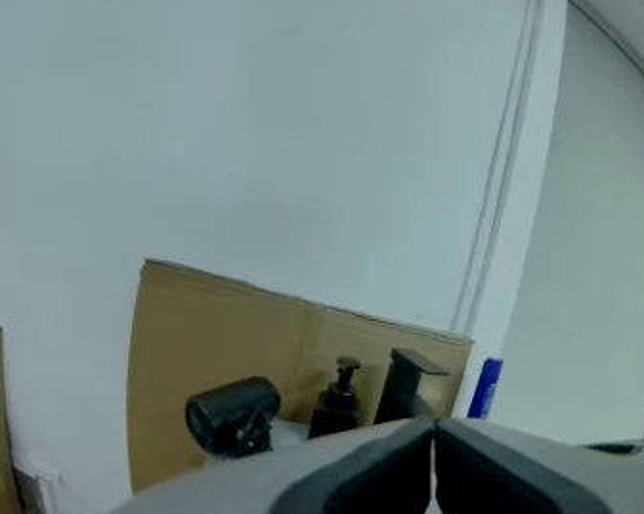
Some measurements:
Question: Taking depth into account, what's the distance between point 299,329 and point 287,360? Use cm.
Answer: 5.4

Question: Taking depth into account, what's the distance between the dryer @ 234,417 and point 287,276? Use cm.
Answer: 23.7

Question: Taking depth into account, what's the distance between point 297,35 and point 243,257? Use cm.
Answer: 43.1

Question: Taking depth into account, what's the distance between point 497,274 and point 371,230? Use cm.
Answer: 27.0

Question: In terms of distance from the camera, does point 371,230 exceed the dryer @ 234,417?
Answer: yes

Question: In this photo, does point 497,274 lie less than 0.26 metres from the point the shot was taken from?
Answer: no

